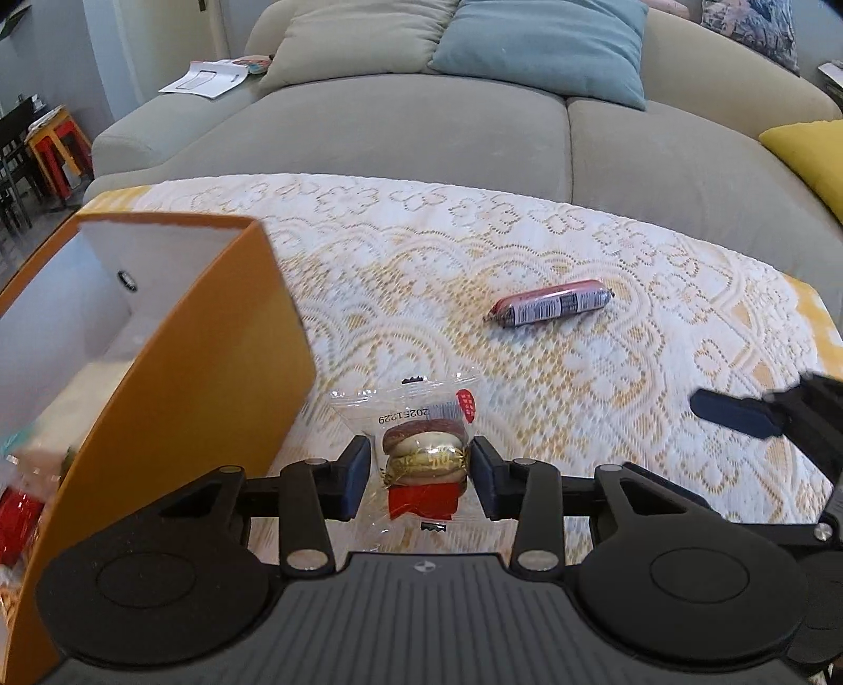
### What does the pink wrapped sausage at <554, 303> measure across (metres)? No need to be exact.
Around 0.02 metres across.

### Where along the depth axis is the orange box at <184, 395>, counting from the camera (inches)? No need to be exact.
It's 5 inches away.

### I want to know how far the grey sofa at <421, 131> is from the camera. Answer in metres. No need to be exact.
The camera is 0.48 metres from the grey sofa at <421, 131>.

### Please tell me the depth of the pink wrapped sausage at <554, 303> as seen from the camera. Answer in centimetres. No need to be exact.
24 centimetres.

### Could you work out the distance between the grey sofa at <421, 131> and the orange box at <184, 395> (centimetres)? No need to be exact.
Looks like 48 centimetres.

